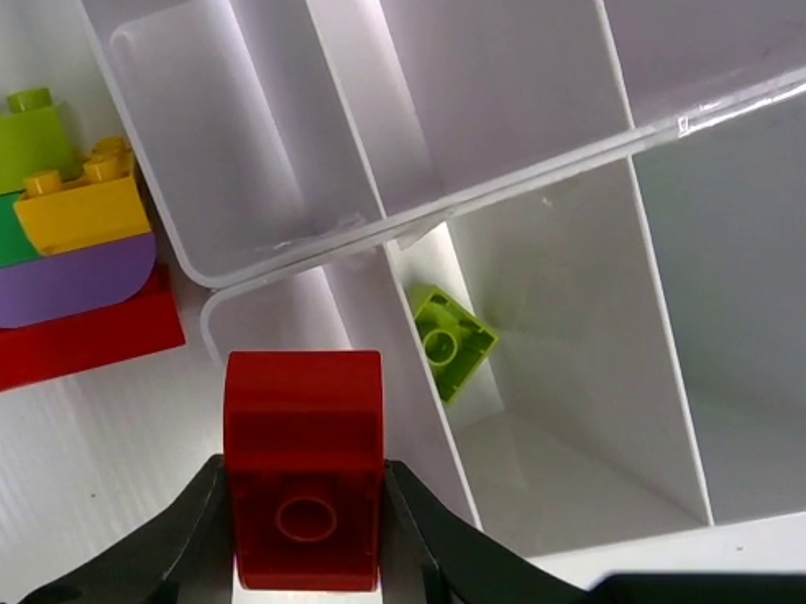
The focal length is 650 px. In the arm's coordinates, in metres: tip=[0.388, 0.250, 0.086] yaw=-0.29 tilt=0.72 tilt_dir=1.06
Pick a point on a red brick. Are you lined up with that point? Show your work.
Red brick: pixel (304, 455)
Spot straight below the gripper: (306, 474)
Error right in the image ≈ -0.004 m
Error up in the image ≈ 0.009 m
Image right, in the arm's axes = (cos(yaw), sin(yaw)) = (cos(-0.29), sin(-0.29)) = (0.958, -0.286)
Image up, in the arm's axes = (-sin(yaw), cos(yaw)) = (0.286, 0.958)
Move = error right × image right + error up × image up = -0.004 × (0.958, -0.286) + 0.009 × (0.286, 0.958) = (-0.001, 0.010) m
Goal = tip + move = (0.388, 0.250) + (-0.001, 0.010) = (0.387, 0.260) m
Distance to move = √((-0.001)² + 0.010²) = 0.010 m
Lined up (within 0.02 m)? 0.010 < 0.02, so yes
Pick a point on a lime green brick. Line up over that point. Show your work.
Lime green brick: pixel (450, 332)
Spot straight below the gripper: (306, 474)
Error right in the image ≈ 0.067 m
Error up in the image ≈ 0.024 m
Image right, in the arm's axes = (cos(yaw), sin(yaw)) = (cos(-0.29), sin(-0.29)) = (0.958, -0.286)
Image up, in the arm's axes = (-sin(yaw), cos(yaw)) = (0.286, 0.958)
Move = error right × image right + error up × image up = 0.067 × (0.958, -0.286) + 0.024 × (0.286, 0.958) = (0.071, 0.004) m
Goal = tip + move = (0.388, 0.250) + (0.071, 0.004) = (0.459, 0.254) m
Distance to move = √(0.071² + 0.004²) = 0.071 m
Lined up already (within 0.02 m)? 0.071 ≥ 0.02, so no
